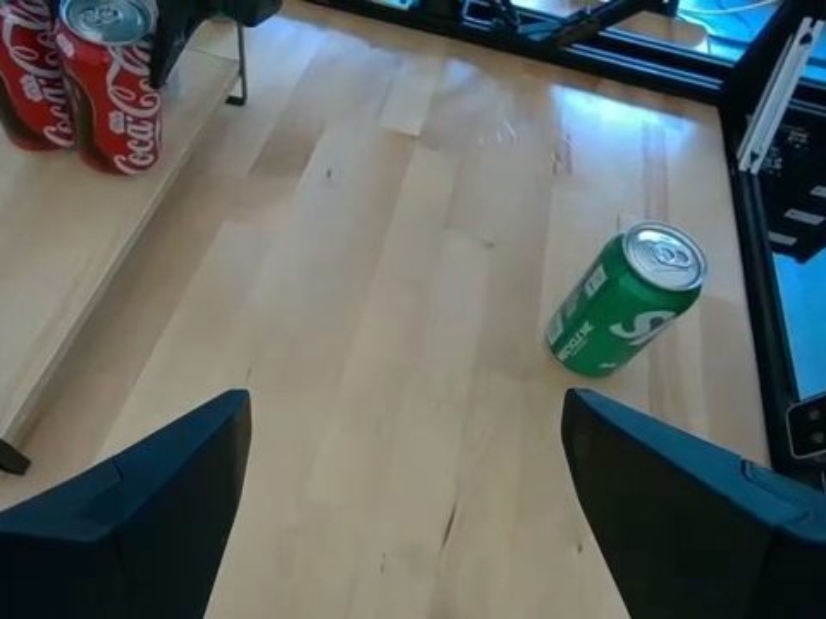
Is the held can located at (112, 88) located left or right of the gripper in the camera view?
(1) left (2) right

(1)

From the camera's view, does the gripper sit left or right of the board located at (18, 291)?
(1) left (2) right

(2)

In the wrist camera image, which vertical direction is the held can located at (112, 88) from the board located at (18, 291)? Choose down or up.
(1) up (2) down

(1)

